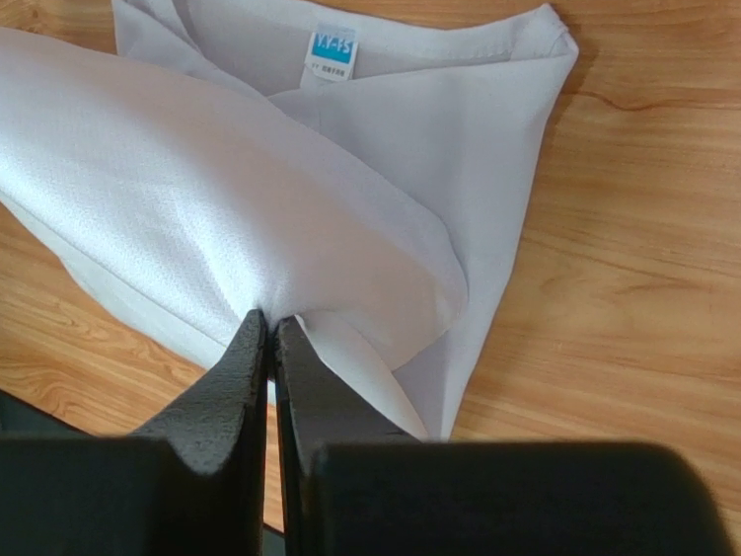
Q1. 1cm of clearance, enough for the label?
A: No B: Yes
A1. A

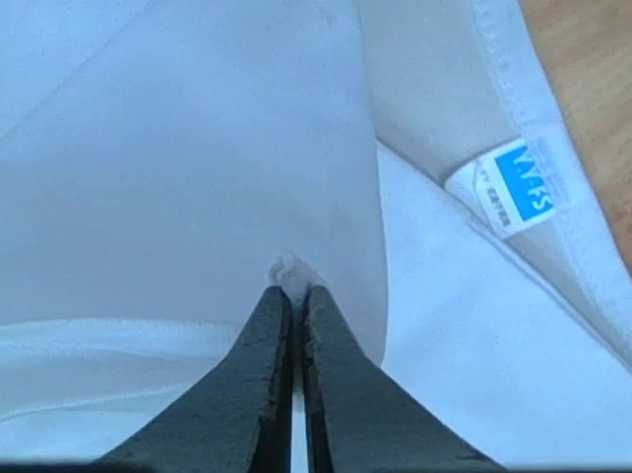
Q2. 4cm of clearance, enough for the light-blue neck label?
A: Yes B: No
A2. A

